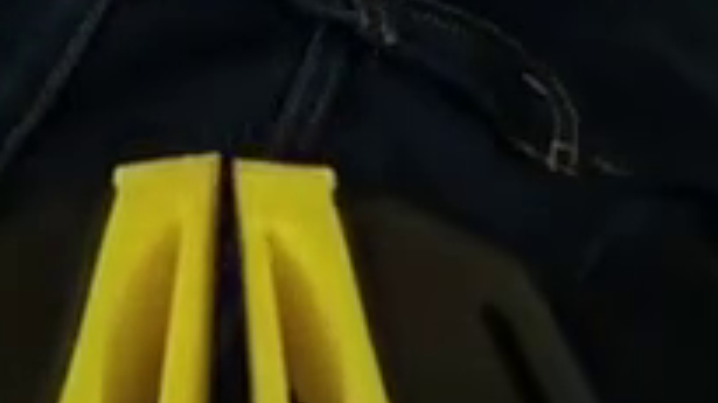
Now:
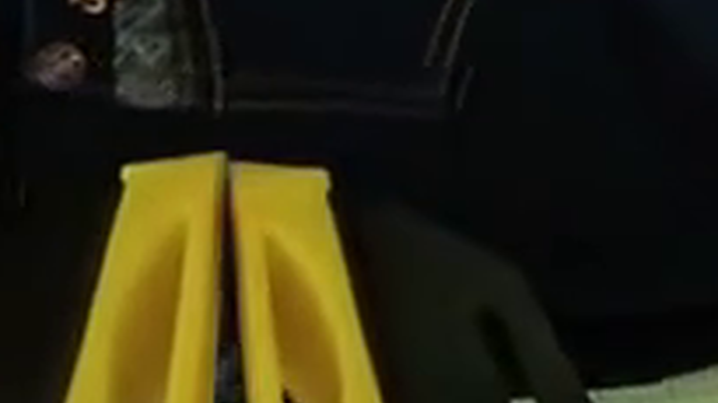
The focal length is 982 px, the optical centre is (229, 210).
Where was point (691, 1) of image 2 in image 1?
out of view
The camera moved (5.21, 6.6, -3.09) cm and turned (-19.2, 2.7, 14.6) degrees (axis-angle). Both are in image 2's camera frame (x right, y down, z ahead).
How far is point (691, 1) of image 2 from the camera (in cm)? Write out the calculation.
Same point in image 1: out of view, so can't triangulate
Estimated depth ≈ 48.3 cm
